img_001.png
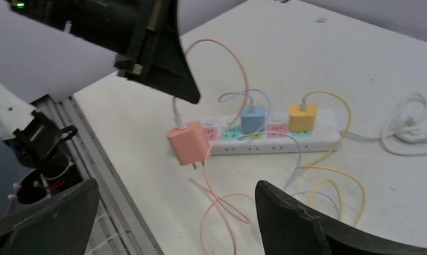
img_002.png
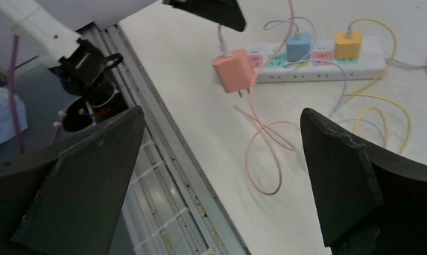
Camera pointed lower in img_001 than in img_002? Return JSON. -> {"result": "no"}
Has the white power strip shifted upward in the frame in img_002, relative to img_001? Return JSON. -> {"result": "yes"}
